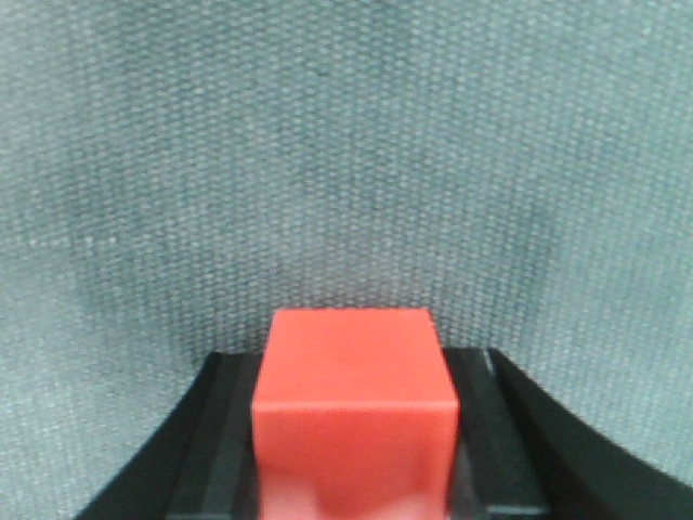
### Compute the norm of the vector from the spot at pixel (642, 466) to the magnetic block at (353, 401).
4 cm

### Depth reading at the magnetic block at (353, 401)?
8 cm

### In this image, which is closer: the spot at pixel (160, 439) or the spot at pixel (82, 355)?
the spot at pixel (160, 439)

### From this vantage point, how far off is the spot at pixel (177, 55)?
10 cm

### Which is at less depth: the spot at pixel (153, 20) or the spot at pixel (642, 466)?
the spot at pixel (642, 466)

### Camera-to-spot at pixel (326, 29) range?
10 cm

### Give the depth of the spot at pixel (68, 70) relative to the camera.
10 cm

